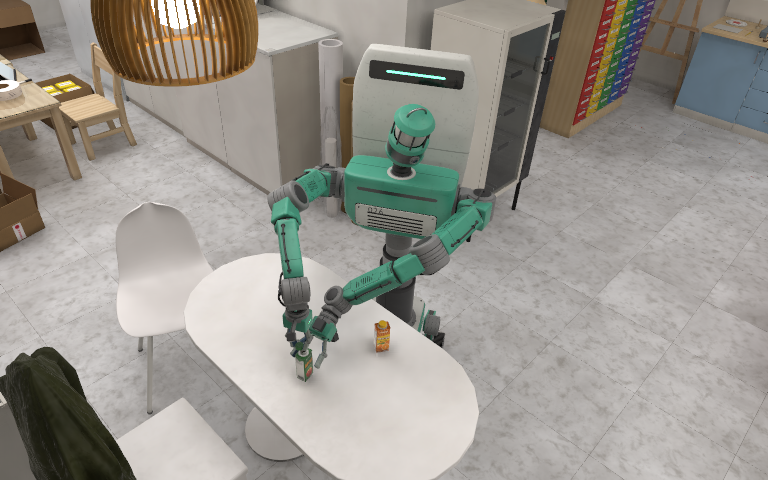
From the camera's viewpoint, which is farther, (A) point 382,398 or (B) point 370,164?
(B) point 370,164

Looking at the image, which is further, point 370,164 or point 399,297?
point 399,297

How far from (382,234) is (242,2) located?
2.551 metres

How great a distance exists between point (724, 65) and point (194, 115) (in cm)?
435.5

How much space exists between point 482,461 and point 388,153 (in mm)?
1378

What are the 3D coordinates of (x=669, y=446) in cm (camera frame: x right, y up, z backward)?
(125.0, -90.4, -249.3)

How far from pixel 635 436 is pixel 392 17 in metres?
2.433

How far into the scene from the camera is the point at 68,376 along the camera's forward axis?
1750 mm

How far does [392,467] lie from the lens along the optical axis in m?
1.574

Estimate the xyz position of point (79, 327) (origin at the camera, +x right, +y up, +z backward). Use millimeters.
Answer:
(-1551, -446, -2902)

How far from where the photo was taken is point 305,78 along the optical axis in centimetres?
345.9

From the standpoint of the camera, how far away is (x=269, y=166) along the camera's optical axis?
12.179 feet

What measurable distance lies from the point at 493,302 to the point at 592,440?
909 mm

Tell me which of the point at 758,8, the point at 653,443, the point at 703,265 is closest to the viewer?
the point at 653,443

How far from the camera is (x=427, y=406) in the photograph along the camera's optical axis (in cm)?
173.8

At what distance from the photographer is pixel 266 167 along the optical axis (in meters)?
3.744

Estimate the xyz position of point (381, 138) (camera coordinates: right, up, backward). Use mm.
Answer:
(-9, 371, -2083)

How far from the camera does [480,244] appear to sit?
3585 millimetres

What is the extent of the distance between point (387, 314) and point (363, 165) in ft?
1.770

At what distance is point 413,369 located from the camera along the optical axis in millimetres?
1849

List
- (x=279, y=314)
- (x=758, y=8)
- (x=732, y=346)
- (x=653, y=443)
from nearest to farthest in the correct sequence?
(x=279, y=314) < (x=653, y=443) < (x=732, y=346) < (x=758, y=8)

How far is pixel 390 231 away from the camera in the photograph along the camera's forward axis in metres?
2.096

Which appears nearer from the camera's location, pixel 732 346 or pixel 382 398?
pixel 382 398
